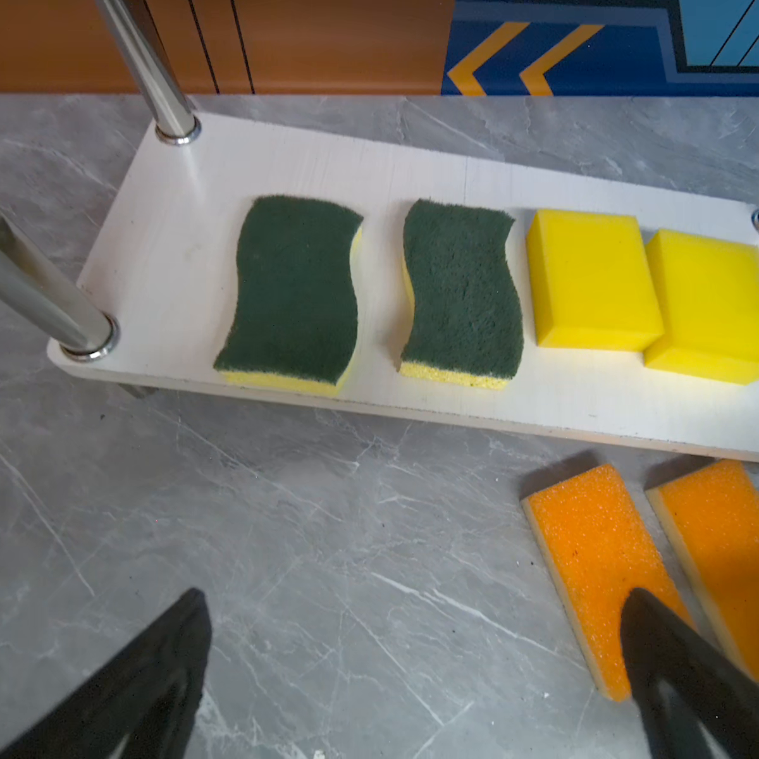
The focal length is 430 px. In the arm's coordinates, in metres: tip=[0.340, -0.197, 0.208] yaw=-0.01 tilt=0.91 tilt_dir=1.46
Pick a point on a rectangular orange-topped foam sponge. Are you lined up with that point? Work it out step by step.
Rectangular orange-topped foam sponge: at (594, 541)
Where the gripper would land if lowered vertically: (373, 598)
Error right in the image ≈ 0.141 m
Error up in the image ≈ 0.029 m
Image right, in the arm's axes = (cos(yaw), sin(yaw)) = (cos(-0.01), sin(-0.01)) = (1.000, -0.010)
Image up, in the arm's axes = (-sin(yaw), cos(yaw)) = (0.010, 1.000)
Move = error right * image right + error up * image up = 0.141 * (1.000, -0.010) + 0.029 * (0.010, 1.000) = (0.141, 0.028) m
New position = tip + move = (0.340, -0.197) + (0.141, 0.028) = (0.481, -0.169) m
Length of the move = sqrt(0.141^2 + 0.028^2) = 0.144 m
Lined up (within 0.02 m)? 0.144 >= 0.02, so no
